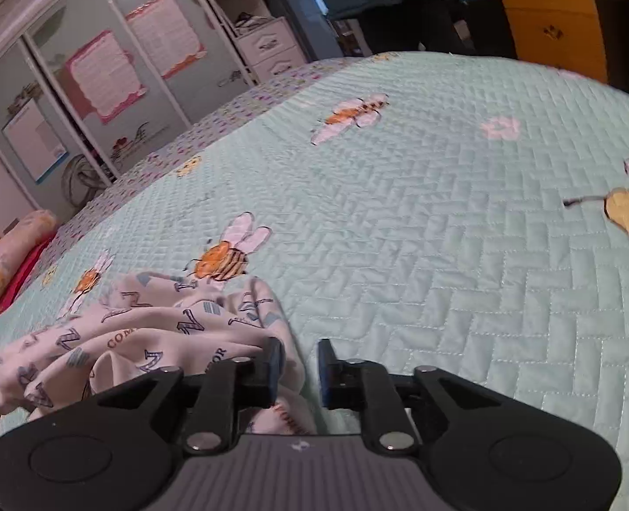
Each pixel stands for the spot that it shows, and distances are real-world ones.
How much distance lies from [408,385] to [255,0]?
3086mm

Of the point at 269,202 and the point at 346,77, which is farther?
the point at 346,77

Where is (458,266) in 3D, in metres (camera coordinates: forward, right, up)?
(0.195, 0.092, -0.007)

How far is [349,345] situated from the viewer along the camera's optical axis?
0.19 m

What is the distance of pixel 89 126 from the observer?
1.94 metres

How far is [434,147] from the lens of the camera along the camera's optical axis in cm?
31.8

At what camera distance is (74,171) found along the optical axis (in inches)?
81.10

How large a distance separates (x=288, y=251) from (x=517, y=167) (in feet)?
0.72

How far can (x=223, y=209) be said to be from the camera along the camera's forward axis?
0.43 meters

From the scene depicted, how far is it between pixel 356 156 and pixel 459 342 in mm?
277

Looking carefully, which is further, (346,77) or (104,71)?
(104,71)

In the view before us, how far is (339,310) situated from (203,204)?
35.8cm

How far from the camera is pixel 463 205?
23.4 cm

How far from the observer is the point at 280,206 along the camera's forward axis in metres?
0.36

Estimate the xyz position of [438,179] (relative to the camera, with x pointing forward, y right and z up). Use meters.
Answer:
(0.274, 0.111, 0.069)

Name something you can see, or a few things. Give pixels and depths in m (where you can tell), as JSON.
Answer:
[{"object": "crumpled garment", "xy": [134, 332]}, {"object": "bed", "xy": [433, 244], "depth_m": 0.220}]

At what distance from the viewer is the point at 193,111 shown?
2.19 meters

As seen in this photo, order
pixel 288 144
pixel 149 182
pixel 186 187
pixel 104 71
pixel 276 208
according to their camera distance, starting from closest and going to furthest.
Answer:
pixel 276 208, pixel 288 144, pixel 186 187, pixel 149 182, pixel 104 71
